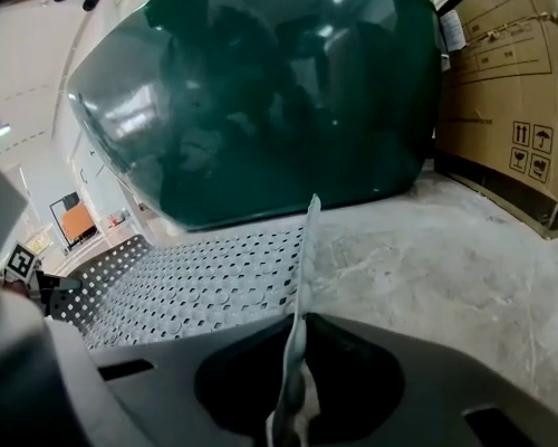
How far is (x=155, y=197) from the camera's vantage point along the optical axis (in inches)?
17.48

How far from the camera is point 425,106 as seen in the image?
0.233 m

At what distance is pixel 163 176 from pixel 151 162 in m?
0.045

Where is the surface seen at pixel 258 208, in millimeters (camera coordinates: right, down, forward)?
(-49, -35, 399)

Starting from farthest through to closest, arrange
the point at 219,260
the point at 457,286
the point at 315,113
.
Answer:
the point at 219,260 → the point at 315,113 → the point at 457,286

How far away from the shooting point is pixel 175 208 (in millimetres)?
454

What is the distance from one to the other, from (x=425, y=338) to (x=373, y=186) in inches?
12.18

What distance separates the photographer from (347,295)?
175 millimetres

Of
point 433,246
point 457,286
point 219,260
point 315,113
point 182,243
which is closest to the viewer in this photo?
point 457,286

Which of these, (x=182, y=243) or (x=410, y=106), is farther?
(x=182, y=243)

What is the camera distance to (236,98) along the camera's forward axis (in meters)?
0.257

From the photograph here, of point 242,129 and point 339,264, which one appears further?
point 242,129

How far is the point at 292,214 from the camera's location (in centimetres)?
39.8

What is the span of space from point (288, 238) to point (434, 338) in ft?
0.837

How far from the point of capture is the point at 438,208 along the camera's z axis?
0.847 ft

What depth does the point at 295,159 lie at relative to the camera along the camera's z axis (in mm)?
316

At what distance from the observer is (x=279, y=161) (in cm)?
32.2

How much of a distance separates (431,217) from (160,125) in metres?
0.565

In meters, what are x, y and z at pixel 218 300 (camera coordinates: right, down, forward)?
(-0.086, 0.105, 0.220)

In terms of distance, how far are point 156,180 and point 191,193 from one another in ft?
0.361

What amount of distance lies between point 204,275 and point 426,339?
1.040 ft

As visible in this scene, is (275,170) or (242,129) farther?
(275,170)

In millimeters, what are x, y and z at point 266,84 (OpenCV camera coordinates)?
(-27, -226, 237)
